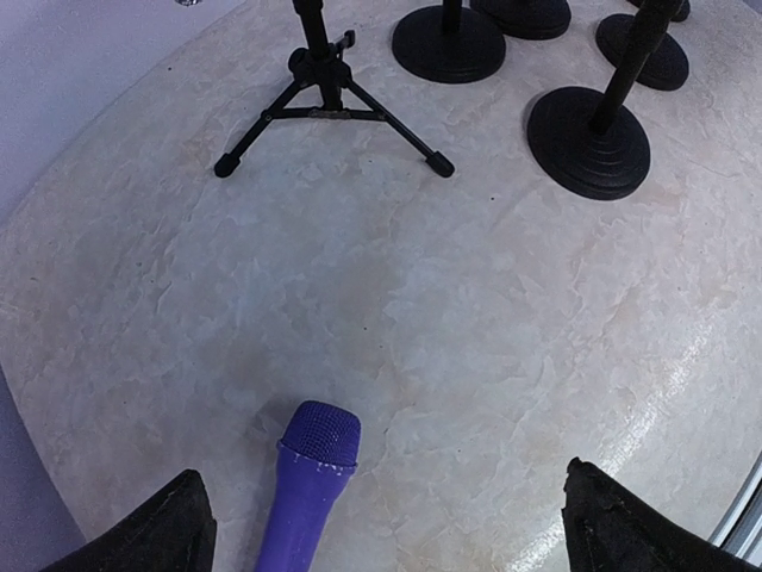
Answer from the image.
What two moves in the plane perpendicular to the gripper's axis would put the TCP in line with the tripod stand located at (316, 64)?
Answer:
left: 47 mm; up: 110 mm
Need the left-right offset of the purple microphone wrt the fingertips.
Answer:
left: 36 mm
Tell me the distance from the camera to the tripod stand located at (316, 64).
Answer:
266 mm
